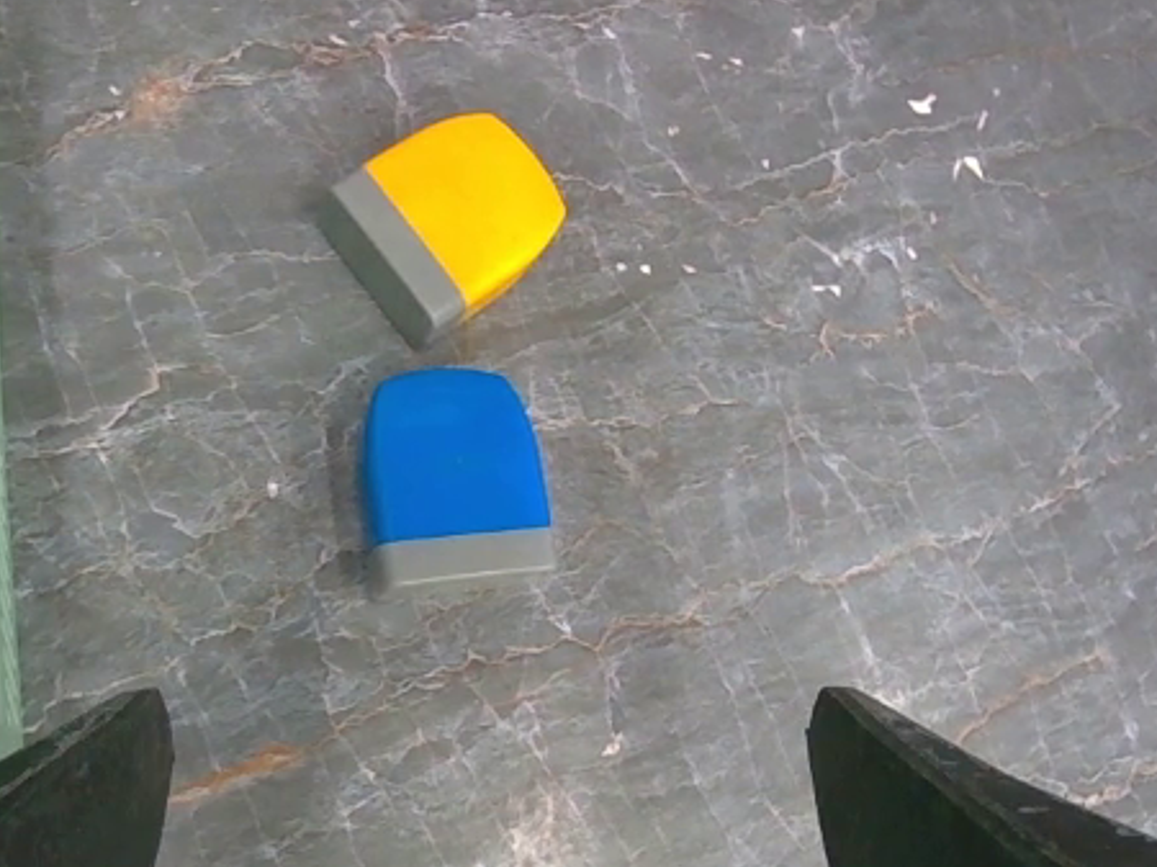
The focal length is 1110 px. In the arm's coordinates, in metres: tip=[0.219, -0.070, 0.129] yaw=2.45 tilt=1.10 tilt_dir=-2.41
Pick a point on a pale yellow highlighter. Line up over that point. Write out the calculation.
Pale yellow highlighter: at (443, 217)
Spot straight below the gripper: (355, 758)
Error right in the picture ~ 0.016 m
Error up in the picture ~ 0.129 m
Picture right, in the arm's axes = (cos(yaw), sin(yaw)) = (cos(2.45), sin(2.45)) = (-0.770, 0.638)
Picture up, in the arm's axes = (-sin(yaw), cos(yaw)) = (-0.638, -0.770)
Move = error right * picture right + error up * picture up = 0.016 * (-0.770, 0.638) + 0.129 * (-0.638, -0.770) = (-0.095, -0.089) m
New position = tip + move = (0.219, -0.070) + (-0.095, -0.089) = (0.124, -0.159) m
Distance to move = sqrt((-0.095)**2 + (-0.089)**2) = 0.130 m
Lined up before moving (within 0.02 m)? 0.130 >= 0.02, so no
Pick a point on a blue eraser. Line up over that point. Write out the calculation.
Blue eraser: at (458, 518)
Spot straight below the gripper: (355, 758)
Error right in the picture ~ 0.021 m
Error up in the picture ~ 0.053 m
Picture right, in the arm's axes = (cos(yaw), sin(yaw)) = (cos(2.45), sin(2.45)) = (-0.770, 0.638)
Picture up, in the arm's axes = (-sin(yaw), cos(yaw)) = (-0.638, -0.770)
Move = error right * picture right + error up * picture up = 0.021 * (-0.770, 0.638) + 0.053 * (-0.638, -0.770) = (-0.050, -0.027) m
New position = tip + move = (0.219, -0.070) + (-0.050, -0.027) = (0.169, -0.097) m
Distance to move = sqrt((-0.050)**2 + (-0.027)**2) = 0.057 m
Lined up before moving (within 0.02 m)? 0.057 >= 0.02, so no
